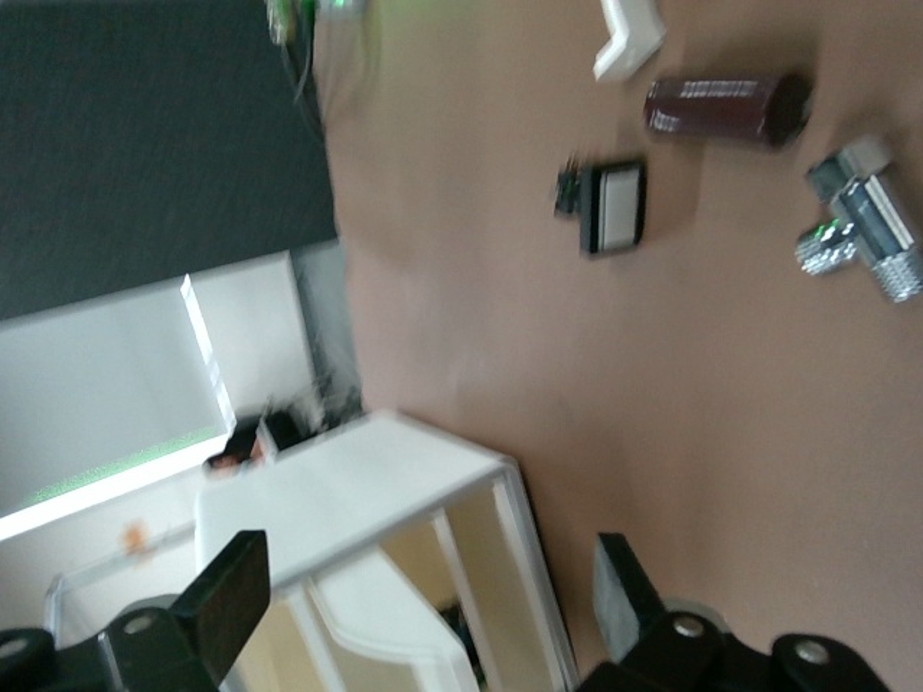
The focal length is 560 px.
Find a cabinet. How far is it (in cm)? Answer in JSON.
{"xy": [362, 489], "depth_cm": 56.2}
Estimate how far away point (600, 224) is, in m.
0.30
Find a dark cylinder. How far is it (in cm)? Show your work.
Pixel: (720, 107)
Edges: (645, 117), (806, 108)
Apparent size = sqrt((806 - 645)^2 + (117 - 108)^2) = 161 px
Physical size ≈ 6.4 cm
Distance from the camera = focal length * physical size / apparent size = 560 * 6.4 / 161 = 22.3 cm
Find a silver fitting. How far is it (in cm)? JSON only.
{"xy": [866, 232], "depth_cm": 20.2}
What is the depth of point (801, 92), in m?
0.21
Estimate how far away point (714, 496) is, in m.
0.33
